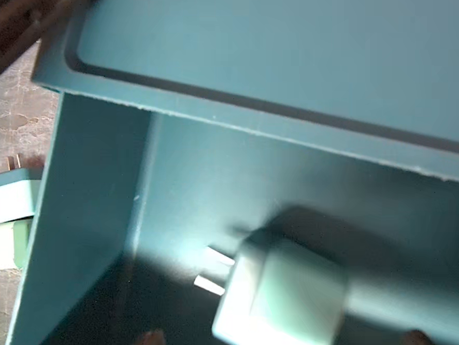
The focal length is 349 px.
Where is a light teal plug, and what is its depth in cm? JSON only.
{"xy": [280, 303], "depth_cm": 13.4}
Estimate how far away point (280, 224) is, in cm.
16.2
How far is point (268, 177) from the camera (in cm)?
16.5
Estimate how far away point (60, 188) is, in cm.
12.8
